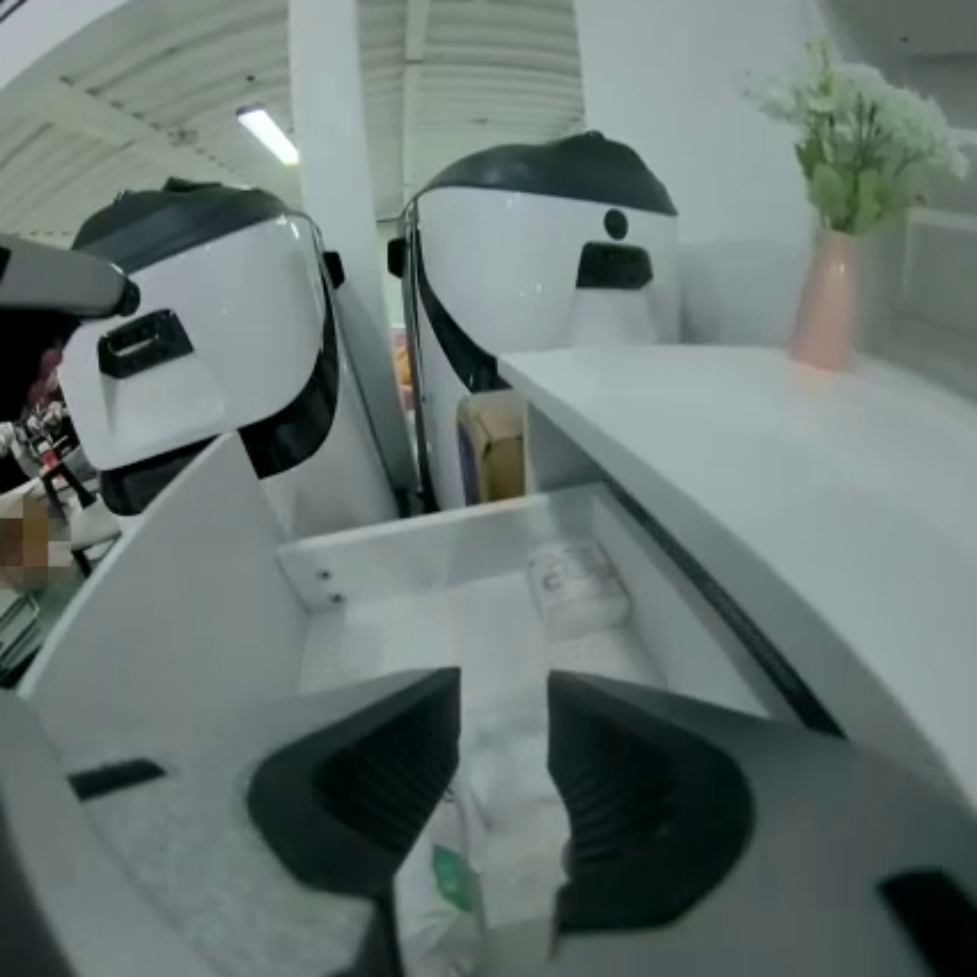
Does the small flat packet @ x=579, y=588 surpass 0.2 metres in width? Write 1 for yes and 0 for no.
0

